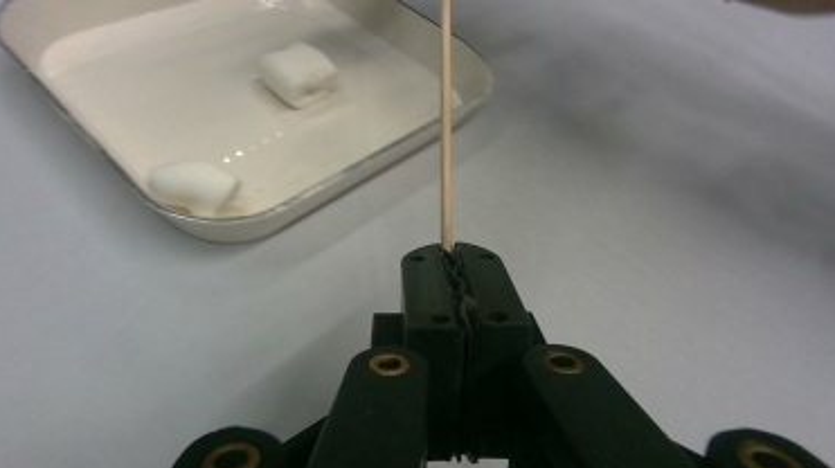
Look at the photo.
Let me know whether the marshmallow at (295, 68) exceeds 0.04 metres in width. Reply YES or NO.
NO
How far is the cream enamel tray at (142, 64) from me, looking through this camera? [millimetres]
roughly 200 millimetres
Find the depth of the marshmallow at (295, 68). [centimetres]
roughly 19.2 centimetres
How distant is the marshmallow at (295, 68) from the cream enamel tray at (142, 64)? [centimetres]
roughly 6.6 centimetres
